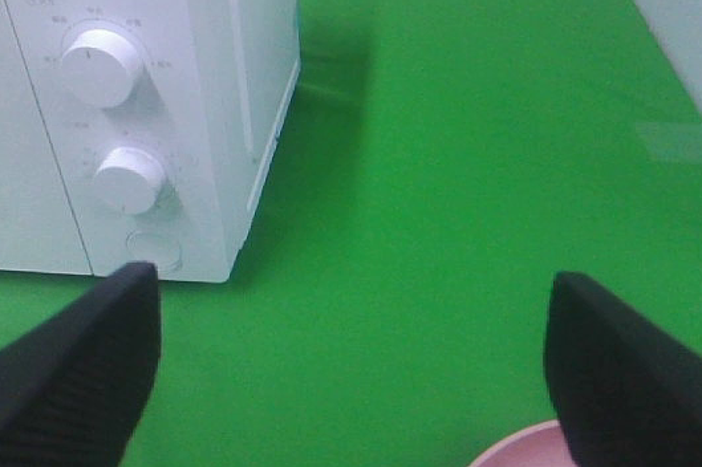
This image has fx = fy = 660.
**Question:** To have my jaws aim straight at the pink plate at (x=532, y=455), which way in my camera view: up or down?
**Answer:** Head down to aim at the pink plate at (x=532, y=455).

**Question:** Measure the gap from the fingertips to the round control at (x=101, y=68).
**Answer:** I estimate 24.7 cm.

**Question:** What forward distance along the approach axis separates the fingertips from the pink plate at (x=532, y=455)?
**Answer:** 15.4 cm from the fingertips.

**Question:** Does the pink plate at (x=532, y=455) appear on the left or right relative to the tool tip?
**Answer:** The pink plate at (x=532, y=455)? right.

